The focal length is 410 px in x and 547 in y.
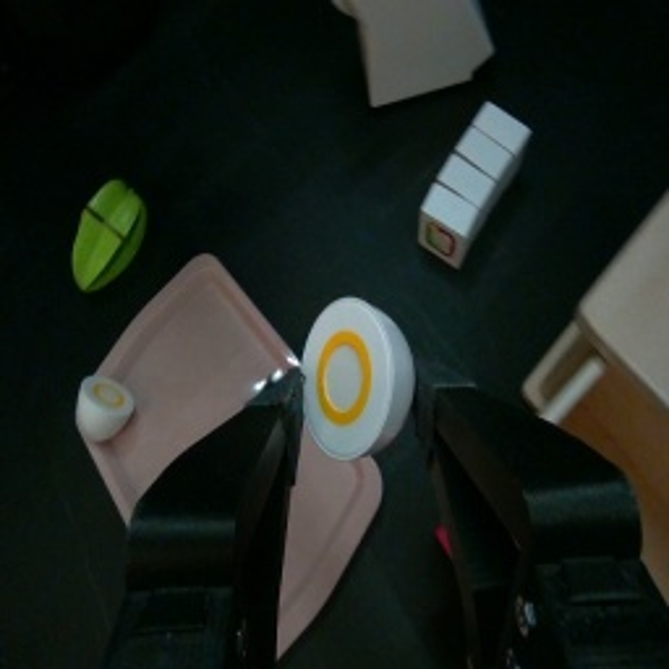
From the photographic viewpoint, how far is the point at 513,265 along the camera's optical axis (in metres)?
0.31

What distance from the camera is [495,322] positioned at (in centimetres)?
29.8

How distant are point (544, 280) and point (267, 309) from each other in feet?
0.69

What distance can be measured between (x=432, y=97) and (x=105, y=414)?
1.097ft

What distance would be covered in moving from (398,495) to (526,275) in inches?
6.10

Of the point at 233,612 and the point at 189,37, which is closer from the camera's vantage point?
the point at 233,612

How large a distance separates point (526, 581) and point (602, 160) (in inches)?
13.32

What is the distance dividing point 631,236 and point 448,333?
14.8 centimetres

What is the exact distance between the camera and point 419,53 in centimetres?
34.7

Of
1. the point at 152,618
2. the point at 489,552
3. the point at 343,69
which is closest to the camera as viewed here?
the point at 152,618

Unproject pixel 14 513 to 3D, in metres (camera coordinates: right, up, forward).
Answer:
(-0.244, -0.103, 0.307)

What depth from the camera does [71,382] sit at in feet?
1.10

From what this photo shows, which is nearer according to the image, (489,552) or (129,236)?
(489,552)

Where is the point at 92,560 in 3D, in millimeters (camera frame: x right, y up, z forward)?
(-173, -121, 288)

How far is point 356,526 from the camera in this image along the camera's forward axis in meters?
0.27

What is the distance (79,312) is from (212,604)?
0.36m

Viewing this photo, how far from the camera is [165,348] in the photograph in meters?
0.33

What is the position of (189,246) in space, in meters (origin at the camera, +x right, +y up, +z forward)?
(-0.129, 0.056, 0.359)

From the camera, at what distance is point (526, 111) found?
35.2 cm

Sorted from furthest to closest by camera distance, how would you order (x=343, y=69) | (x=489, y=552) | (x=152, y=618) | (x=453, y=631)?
(x=343, y=69) → (x=453, y=631) → (x=489, y=552) → (x=152, y=618)

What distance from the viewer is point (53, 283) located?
37.1 cm

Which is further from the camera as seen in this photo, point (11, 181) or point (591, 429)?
point (11, 181)

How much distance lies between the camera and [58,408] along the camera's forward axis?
0.33 meters
